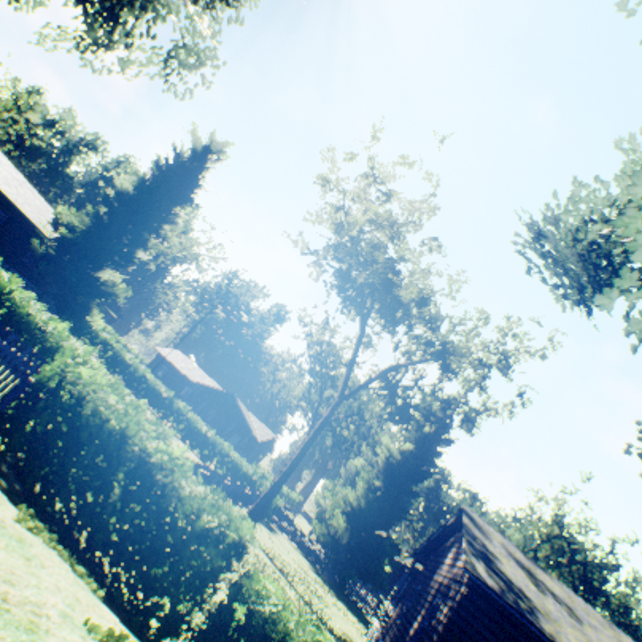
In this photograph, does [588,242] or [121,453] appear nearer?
[121,453]

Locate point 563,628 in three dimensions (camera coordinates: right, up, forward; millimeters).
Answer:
(6335, -7962, 14220)

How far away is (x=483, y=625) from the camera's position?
46.5ft

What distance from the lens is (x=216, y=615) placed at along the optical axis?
305 inches

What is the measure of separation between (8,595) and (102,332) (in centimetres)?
4519

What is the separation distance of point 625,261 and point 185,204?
35260 mm

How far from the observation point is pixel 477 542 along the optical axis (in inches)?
642

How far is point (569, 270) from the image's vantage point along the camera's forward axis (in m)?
14.4

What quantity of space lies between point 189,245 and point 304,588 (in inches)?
2170

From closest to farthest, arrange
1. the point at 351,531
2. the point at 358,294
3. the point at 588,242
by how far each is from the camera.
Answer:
the point at 588,242 → the point at 358,294 → the point at 351,531

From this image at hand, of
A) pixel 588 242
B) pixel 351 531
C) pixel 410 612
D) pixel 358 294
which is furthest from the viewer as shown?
pixel 351 531

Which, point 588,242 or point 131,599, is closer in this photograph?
point 131,599

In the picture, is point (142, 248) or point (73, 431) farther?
point (142, 248)

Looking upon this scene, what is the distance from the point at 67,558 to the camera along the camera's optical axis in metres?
6.97

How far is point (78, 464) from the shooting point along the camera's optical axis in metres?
8.79

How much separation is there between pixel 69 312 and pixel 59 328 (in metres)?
20.6

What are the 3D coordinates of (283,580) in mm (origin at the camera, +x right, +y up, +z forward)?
(-1624, -10893, 22663)

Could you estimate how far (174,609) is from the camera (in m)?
7.86

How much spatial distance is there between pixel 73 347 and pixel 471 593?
14.6 m

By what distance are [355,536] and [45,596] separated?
3692cm

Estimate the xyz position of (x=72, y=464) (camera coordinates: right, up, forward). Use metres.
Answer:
(-4.20, -2.37, 8.73)

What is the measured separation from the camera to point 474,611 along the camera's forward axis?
1429 cm

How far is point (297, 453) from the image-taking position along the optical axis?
28477 mm
